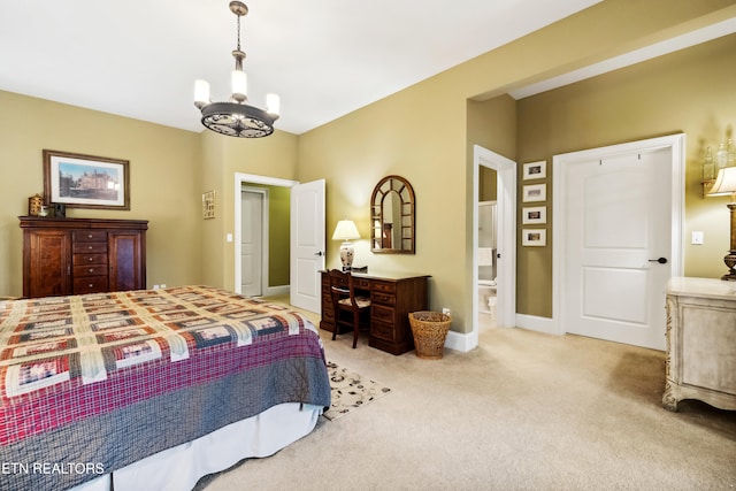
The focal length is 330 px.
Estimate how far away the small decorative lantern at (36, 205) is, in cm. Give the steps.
Edges: (35, 193), (35, 216)
True size ≈ 26.7 cm
Size in pixels = 216 - 193 = 23 px
Distance = focal length · true size / size in pixels = 330 · 26.7 / 23 = 383.1 cm
